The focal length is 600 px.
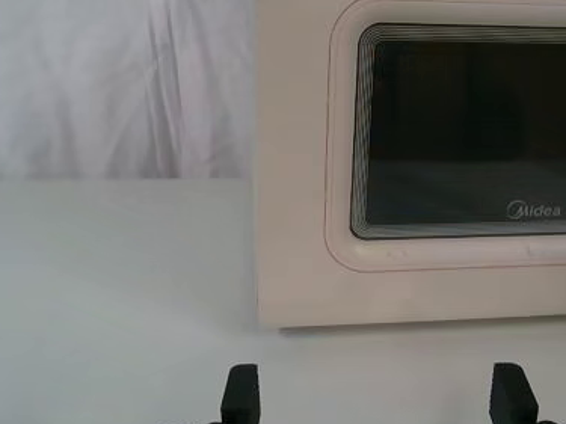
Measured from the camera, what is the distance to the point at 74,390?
36.8cm

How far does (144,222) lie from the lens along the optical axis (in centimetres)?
55.5

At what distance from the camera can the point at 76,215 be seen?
57.0cm

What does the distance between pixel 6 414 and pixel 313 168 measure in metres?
0.219

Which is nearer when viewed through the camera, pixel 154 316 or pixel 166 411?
pixel 166 411

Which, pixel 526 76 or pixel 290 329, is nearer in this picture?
pixel 526 76

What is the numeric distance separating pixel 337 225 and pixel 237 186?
286 mm

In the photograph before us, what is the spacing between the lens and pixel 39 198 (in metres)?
0.603

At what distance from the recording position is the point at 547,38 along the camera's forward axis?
1.003ft

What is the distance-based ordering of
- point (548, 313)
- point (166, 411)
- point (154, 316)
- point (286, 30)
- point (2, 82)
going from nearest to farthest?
point (286, 30) → point (166, 411) → point (548, 313) → point (154, 316) → point (2, 82)

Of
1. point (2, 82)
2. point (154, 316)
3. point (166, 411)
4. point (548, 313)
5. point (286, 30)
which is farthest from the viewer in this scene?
point (2, 82)

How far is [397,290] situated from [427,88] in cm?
12.8

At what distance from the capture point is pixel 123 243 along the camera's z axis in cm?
51.9

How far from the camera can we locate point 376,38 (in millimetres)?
301

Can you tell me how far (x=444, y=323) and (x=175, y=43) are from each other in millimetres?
423

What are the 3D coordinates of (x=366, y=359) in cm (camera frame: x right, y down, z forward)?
(5.2, 9.2, 37.6)

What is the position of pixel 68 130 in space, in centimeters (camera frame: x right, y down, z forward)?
(-23.6, -9.1, 68.4)

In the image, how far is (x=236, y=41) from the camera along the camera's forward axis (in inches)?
25.66

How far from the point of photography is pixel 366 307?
37.6 cm

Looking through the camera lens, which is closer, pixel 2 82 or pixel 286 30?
pixel 286 30

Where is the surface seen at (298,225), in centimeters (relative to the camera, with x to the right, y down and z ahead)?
(0.9, 0.8, 34.5)

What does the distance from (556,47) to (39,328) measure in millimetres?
371

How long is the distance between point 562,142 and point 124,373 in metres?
0.298
